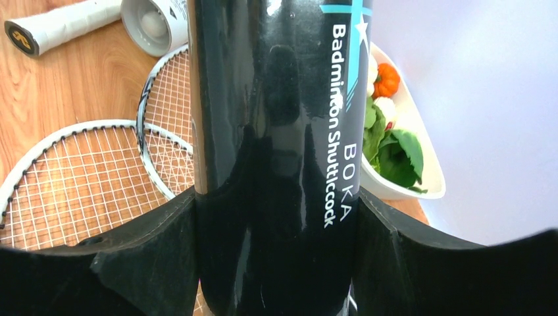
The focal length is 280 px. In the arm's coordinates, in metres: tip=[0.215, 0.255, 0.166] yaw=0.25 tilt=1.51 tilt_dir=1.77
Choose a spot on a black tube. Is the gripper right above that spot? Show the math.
Black tube: pixel (279, 49)
Where the gripper would land: (164, 254)
Offset right in the picture ~ -0.047 m (measured parallel to the ground, though from here the point appears right of the landing spot)
Offset up in the picture ~ -0.003 m
Picture right, in the arm's axes = (cos(yaw), sin(yaw)) = (cos(0.25), sin(0.25)) = (0.969, 0.247)
Picture up, in the arm's axes = (-sin(yaw), cos(yaw)) = (-0.247, 0.969)
Move = offset right * picture right + offset up * picture up = -0.047 * (0.969, 0.247) + (-0.003) * (-0.247, 0.969) = (-0.045, -0.015) m
Goal = tip + move = (0.215, 0.255) + (-0.045, -0.015) = (0.170, 0.240) m
Distance to move = sqrt((-0.045)**2 + (-0.015)**2) = 0.047 m
Lined up (within 0.02 m)? 0.047 >= 0.02, so no
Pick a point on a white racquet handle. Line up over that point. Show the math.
White racquet handle: pixel (37, 32)
Where the gripper would land: (164, 254)
Offset right in the picture ~ -0.154 m
Offset up in the picture ~ 0.150 m
Picture right, in the arm's axes = (cos(yaw), sin(yaw)) = (cos(0.25), sin(0.25)) = (0.969, 0.247)
Picture up, in the arm's axes = (-sin(yaw), cos(yaw)) = (-0.247, 0.969)
Move = offset right * picture right + offset up * picture up = -0.154 * (0.969, 0.247) + 0.150 * (-0.247, 0.969) = (-0.186, 0.107) m
Goal = tip + move = (0.215, 0.255) + (-0.186, 0.107) = (0.029, 0.362) m
Distance to move = sqrt((-0.186)**2 + 0.107**2) = 0.215 m
Lined up before the move (within 0.02 m)? 0.215 >= 0.02, so no
